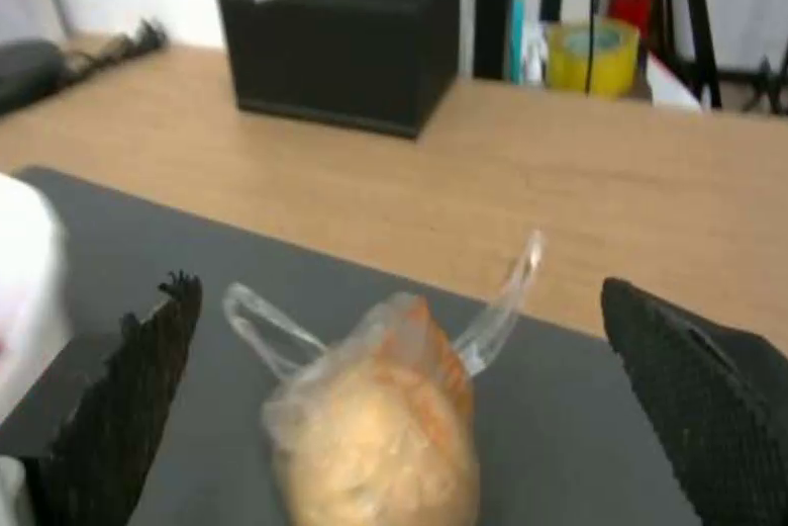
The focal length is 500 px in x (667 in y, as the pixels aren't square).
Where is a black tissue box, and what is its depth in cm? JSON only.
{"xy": [346, 39], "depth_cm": 43.5}
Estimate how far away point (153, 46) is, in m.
0.661
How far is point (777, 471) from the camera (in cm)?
7.5
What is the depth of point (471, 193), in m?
0.374
